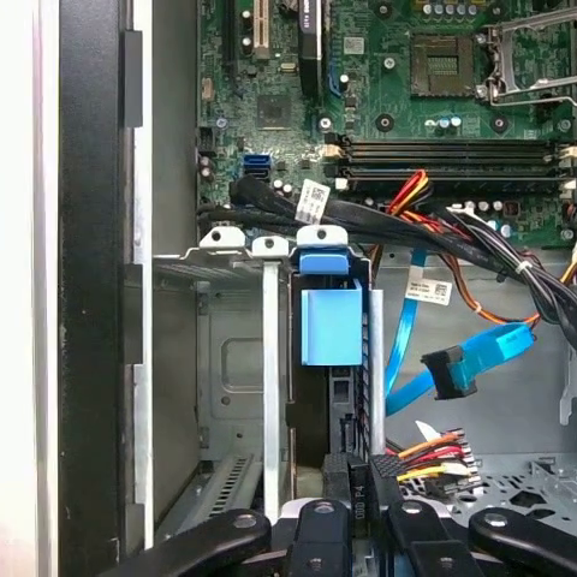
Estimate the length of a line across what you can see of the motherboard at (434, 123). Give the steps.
True size ≈ 24.3 cm
Opposite edges: (198, 123), (572, 123)
Size in pixels = 572 − 198 = 374 px
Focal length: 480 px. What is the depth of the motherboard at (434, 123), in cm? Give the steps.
Distance from the camera = focal length × true size ÷ size in pixels = 480 × 24.3 ÷ 374 = 31.2 cm
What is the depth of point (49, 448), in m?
0.317
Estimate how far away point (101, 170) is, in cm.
14.7
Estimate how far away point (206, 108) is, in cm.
30.4
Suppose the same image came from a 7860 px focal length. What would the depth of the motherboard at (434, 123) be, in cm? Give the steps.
Distance from the camera = focal length × true size ÷ size in pixels = 7860 × 24.3 ÷ 374 = 510.7 cm
